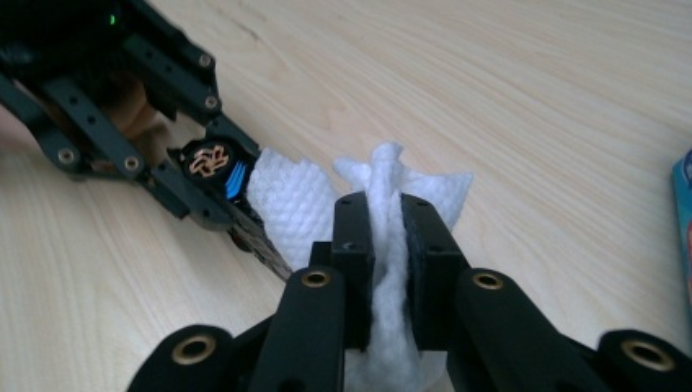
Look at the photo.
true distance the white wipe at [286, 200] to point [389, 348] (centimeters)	5.6
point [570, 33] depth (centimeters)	30.8
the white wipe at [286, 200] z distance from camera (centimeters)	11.3
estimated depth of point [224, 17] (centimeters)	37.1
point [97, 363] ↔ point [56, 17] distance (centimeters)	15.3
